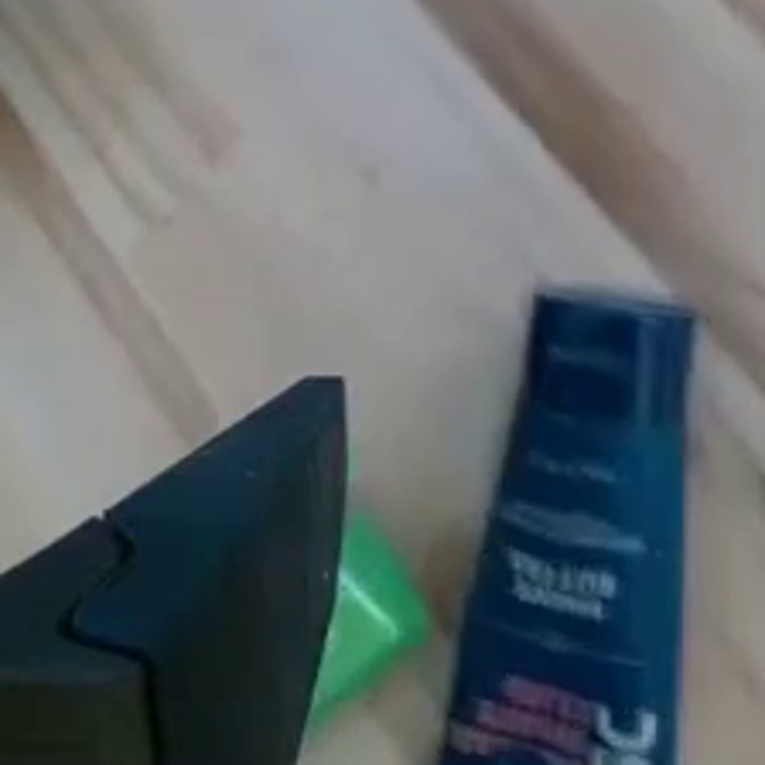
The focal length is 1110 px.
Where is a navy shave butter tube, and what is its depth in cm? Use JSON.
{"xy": [575, 616], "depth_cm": 18.6}
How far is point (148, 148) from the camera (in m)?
0.248
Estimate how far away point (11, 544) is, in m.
0.244
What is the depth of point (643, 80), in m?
0.214
